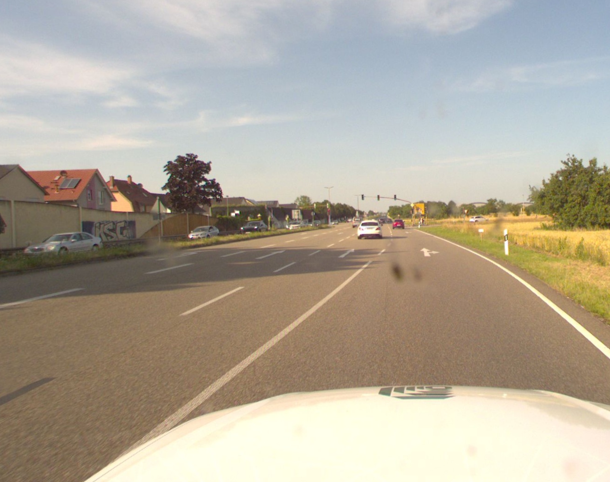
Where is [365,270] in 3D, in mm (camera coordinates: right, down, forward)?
(1901, 864, 13364)

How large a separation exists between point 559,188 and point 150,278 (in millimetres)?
28093

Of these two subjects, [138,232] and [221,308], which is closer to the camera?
[221,308]

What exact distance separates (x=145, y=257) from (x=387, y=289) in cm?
1411

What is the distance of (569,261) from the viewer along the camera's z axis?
541 inches

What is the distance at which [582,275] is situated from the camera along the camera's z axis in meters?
9.94

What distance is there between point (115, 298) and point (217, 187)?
198ft

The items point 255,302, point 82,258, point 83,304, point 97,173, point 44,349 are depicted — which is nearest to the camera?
point 44,349

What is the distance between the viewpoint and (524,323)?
5972 mm

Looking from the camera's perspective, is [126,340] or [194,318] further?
[194,318]

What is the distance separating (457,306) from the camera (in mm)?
7324

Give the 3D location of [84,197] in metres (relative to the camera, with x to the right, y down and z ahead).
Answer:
(-30.77, -6.55, 74.81)

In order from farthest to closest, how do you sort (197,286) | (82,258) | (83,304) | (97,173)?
(97,173) > (82,258) > (197,286) > (83,304)

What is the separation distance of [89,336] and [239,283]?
16.2 ft

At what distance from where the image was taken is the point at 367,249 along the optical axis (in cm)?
2299

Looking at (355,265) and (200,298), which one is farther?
(355,265)

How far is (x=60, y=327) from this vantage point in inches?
298

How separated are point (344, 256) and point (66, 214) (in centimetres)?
2572

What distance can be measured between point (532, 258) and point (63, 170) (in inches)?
3007

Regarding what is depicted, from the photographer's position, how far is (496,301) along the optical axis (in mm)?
7604

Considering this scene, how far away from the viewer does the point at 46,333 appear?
7.28m

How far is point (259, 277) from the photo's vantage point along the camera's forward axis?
491 inches

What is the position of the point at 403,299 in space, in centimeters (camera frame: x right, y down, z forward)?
(189, 110, 832)
